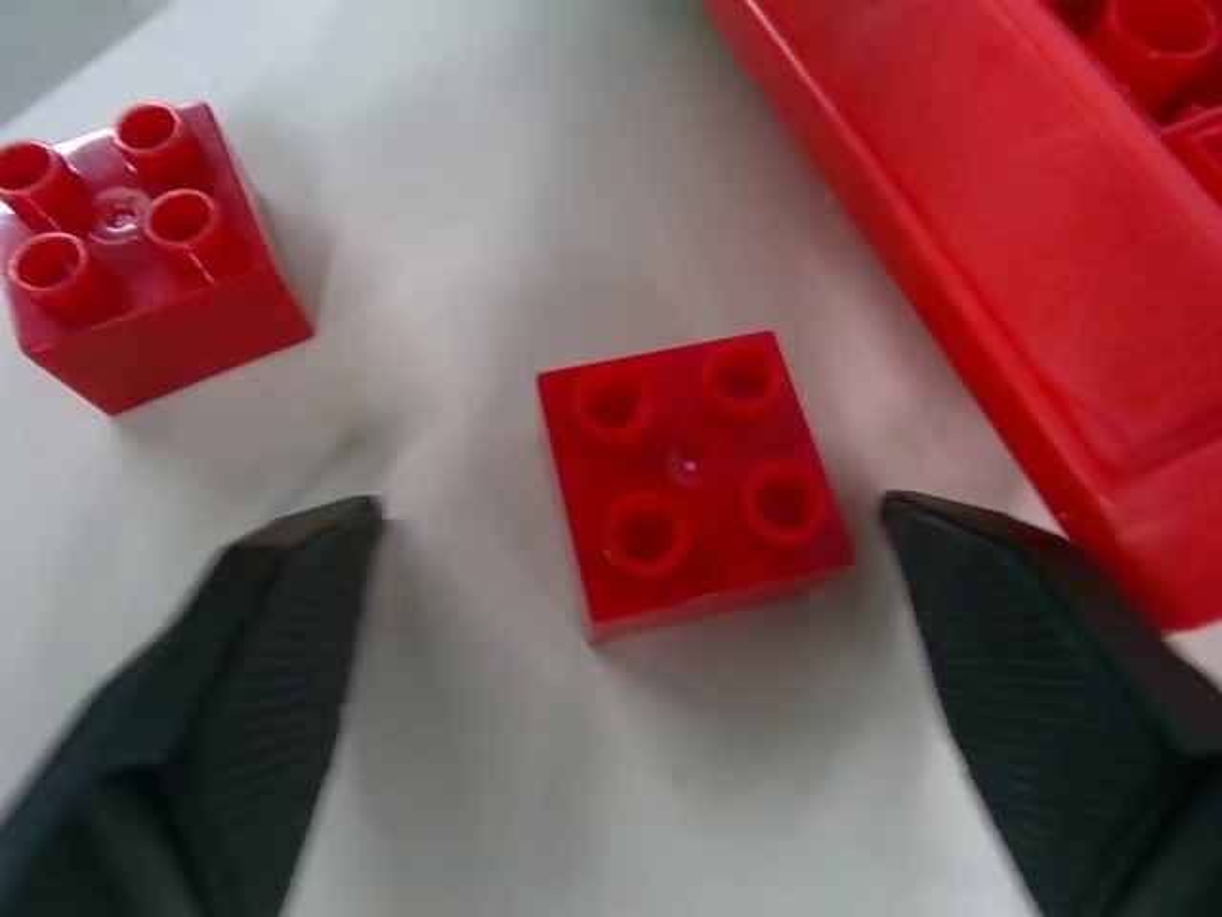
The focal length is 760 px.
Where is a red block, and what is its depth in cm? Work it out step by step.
Location: (701, 514)
Opposite edges: (566, 508), (817, 456)
Apparent size = sqrt((817 - 566)**2 + (508 - 456)**2) = 256 px
Physical size ~ 3.1 cm
Depth = focal length * physical size / apparent size = 760 * 3.1 / 256 = 9.2 cm
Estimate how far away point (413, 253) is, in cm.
12.4
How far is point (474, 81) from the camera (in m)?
0.140
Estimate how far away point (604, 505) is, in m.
0.090
